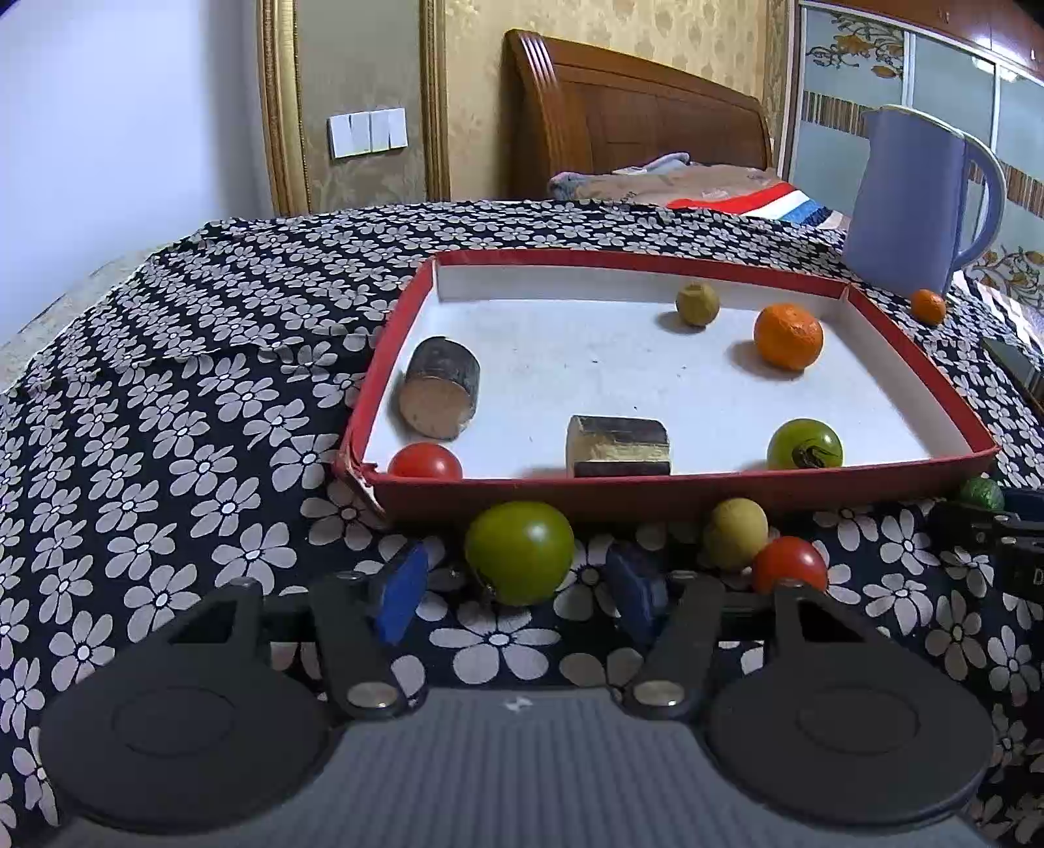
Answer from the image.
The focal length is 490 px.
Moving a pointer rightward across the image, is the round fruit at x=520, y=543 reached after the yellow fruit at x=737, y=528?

No

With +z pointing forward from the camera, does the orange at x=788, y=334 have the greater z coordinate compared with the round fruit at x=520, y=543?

Yes

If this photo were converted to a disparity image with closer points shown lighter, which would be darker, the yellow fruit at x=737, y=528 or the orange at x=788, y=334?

The orange

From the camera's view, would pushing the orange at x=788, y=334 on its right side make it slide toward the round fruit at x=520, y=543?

Yes

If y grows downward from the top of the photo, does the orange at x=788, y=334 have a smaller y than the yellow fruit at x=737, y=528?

Yes

